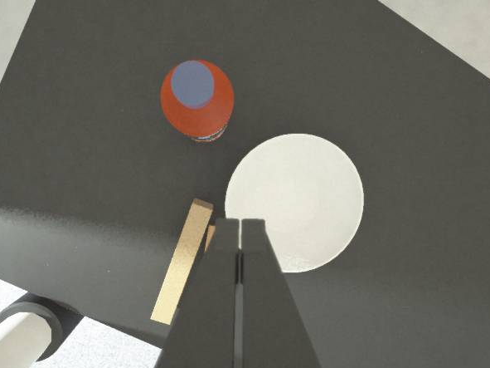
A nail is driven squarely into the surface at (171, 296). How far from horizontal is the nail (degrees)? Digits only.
90

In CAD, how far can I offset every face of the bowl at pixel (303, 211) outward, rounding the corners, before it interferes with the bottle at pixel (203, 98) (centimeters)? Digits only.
3.9

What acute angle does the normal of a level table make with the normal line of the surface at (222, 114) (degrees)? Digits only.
61

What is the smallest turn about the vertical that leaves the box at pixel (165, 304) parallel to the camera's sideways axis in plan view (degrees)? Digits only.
69

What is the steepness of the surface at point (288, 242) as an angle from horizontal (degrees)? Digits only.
38

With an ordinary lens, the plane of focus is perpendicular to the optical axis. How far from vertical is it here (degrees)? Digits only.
82

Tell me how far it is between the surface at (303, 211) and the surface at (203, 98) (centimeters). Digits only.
24.6

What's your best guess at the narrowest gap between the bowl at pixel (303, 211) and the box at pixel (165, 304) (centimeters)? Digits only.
1.6

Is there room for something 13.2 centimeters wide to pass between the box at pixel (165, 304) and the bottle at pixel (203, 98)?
No

